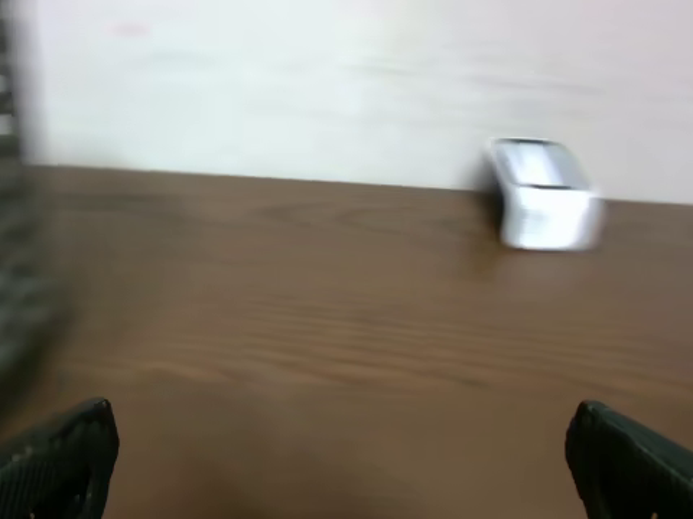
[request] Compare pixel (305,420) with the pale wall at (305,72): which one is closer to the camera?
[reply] That would be pixel (305,420).
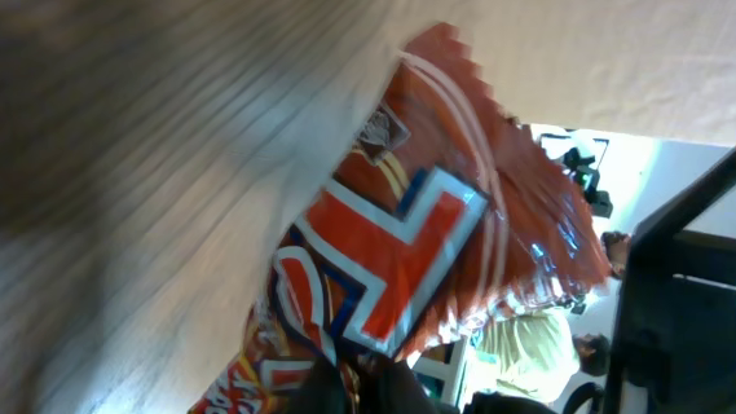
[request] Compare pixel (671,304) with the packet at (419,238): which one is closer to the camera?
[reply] That would be the packet at (419,238).
